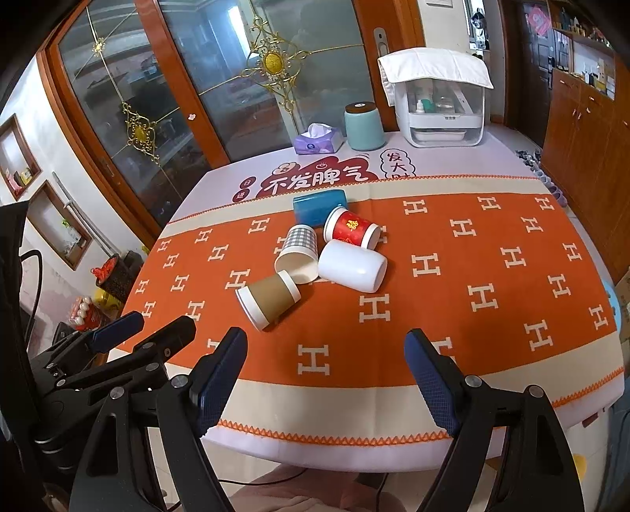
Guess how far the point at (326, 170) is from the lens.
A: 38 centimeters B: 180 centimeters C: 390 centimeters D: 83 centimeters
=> D
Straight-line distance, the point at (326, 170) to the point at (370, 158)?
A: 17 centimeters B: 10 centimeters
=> A
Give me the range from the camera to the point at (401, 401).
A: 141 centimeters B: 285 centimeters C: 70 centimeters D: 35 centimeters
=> D
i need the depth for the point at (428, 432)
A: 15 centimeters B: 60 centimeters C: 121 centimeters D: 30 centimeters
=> D
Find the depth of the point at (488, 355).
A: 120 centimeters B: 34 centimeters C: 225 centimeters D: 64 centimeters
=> B
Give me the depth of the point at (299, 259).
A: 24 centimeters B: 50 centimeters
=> B
